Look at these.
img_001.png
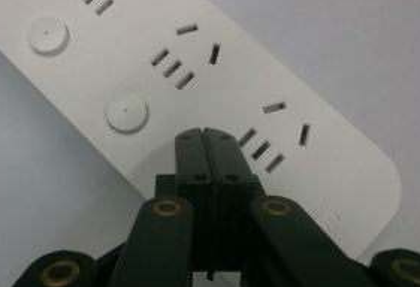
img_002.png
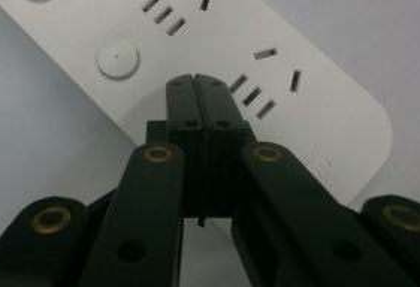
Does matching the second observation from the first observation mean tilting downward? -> Yes
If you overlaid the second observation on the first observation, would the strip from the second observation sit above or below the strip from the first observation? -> Above
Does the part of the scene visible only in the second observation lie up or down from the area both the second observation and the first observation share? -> Down
